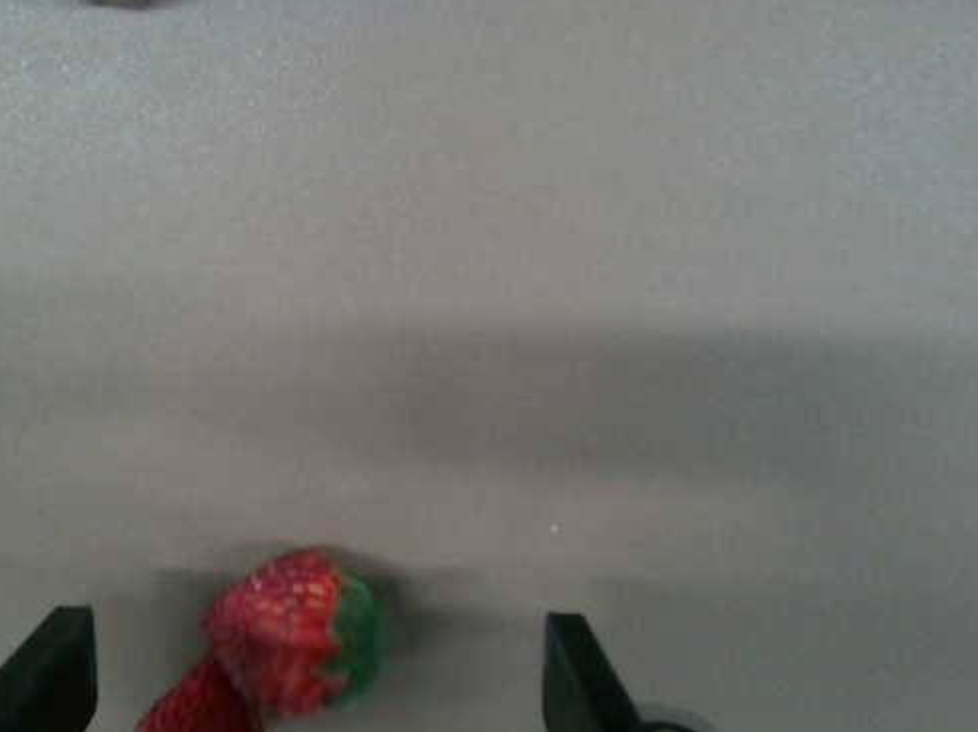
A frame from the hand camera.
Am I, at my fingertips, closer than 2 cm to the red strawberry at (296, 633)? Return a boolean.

True

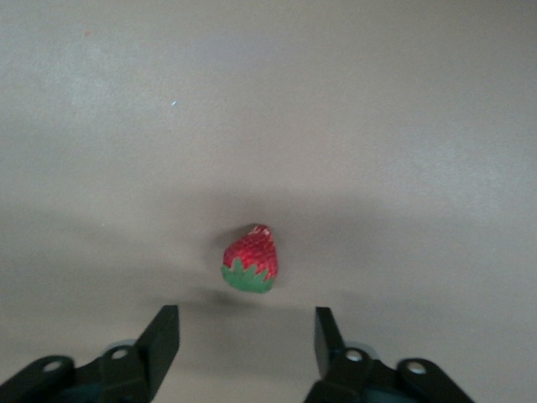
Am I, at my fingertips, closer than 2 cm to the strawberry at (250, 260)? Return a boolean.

False

